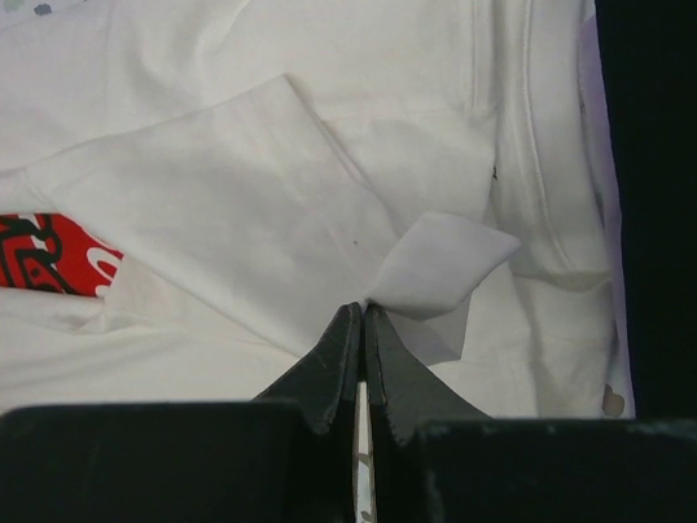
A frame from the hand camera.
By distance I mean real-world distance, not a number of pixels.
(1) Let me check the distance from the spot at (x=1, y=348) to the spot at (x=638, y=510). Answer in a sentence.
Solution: Between the spot at (x=1, y=348) and the spot at (x=638, y=510), the distance is 472 millimeters.
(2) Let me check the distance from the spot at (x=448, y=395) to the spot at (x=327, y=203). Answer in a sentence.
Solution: Between the spot at (x=448, y=395) and the spot at (x=327, y=203), the distance is 180 millimeters.
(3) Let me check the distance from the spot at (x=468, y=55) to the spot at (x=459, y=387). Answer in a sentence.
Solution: Between the spot at (x=468, y=55) and the spot at (x=459, y=387), the distance is 156 millimeters.
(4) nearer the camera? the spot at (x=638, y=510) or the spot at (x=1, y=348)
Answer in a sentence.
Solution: The spot at (x=638, y=510) and the spot at (x=1, y=348) differ in depth, and the closer of them is the spot at (x=638, y=510).
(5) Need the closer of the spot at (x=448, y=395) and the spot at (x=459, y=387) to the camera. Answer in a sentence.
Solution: For the spot at (x=448, y=395) versus the spot at (x=459, y=387), closer to the camera is the spot at (x=448, y=395).
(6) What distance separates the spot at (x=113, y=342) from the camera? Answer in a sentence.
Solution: The spot at (x=113, y=342) sits 348 millimeters from the camera.
